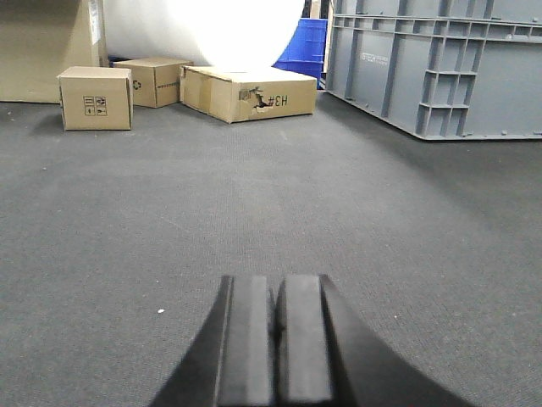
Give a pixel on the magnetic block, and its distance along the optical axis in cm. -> I can't see the magnetic block here.
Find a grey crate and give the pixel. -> <440, 64>
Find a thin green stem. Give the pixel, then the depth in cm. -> I'd need a view that shows the thin green stem, and this one doesn't.
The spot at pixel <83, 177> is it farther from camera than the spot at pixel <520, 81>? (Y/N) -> N
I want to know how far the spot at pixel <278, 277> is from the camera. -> 39.3cm
